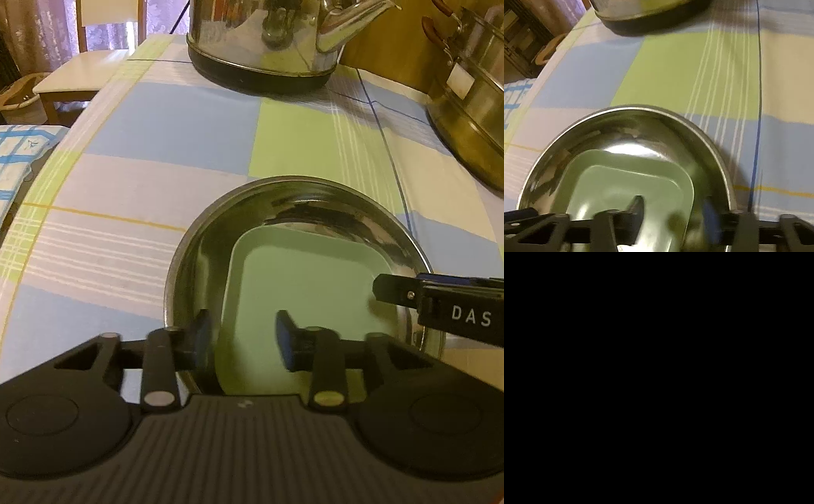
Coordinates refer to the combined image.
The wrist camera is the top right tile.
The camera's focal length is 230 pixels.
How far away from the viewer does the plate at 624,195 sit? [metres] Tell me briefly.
0.204 metres or so.
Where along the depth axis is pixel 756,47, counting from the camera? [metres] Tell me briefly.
Close to 0.267 metres.
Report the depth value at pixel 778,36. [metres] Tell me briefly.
Pixel 778,36 sits about 0.267 metres away.
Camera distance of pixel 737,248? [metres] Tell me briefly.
Close to 0.064 metres.
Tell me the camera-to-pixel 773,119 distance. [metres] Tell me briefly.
Depth: 0.204 metres.
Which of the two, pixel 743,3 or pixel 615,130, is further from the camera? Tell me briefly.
It would be pixel 743,3.
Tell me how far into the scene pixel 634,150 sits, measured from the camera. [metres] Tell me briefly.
It's about 0.218 metres away.
